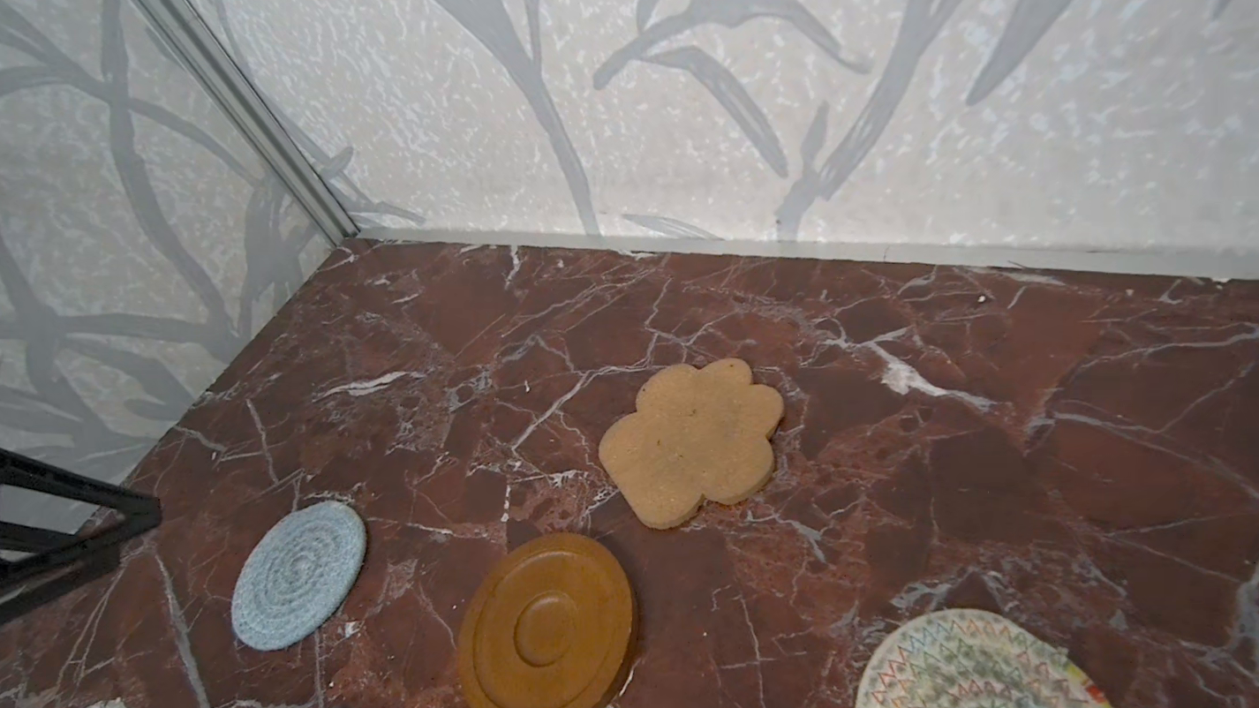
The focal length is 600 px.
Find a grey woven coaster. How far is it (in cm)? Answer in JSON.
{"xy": [305, 558], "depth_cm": 44.1}
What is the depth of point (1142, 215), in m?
0.394
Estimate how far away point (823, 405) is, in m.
0.390
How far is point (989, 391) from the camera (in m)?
0.360
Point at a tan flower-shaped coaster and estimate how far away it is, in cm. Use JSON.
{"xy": [682, 451], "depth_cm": 39.4}
